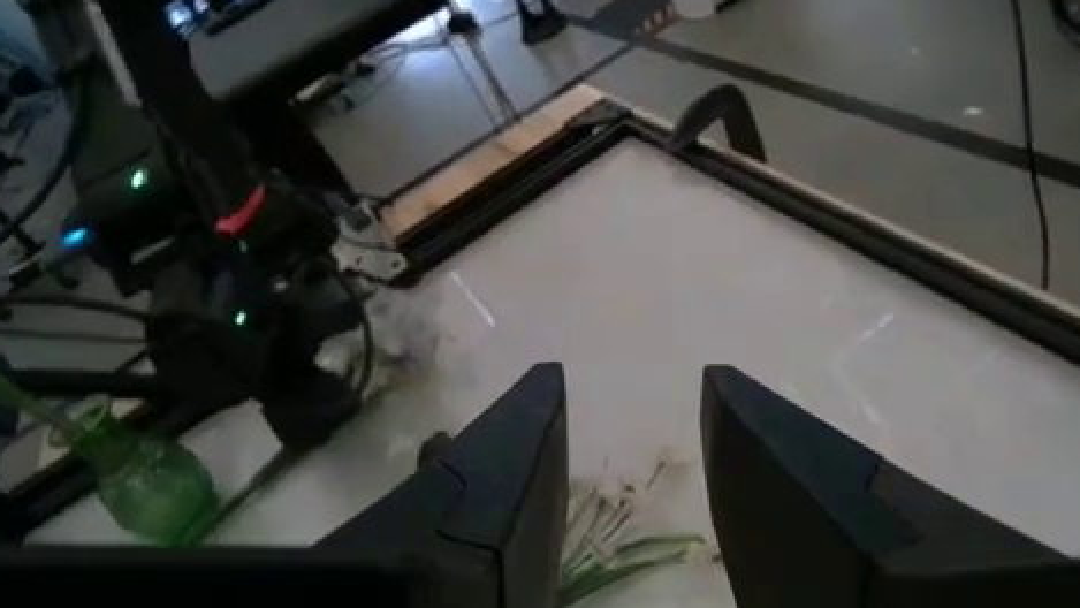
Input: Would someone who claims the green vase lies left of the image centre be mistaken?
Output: no
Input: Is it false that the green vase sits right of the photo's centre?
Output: yes
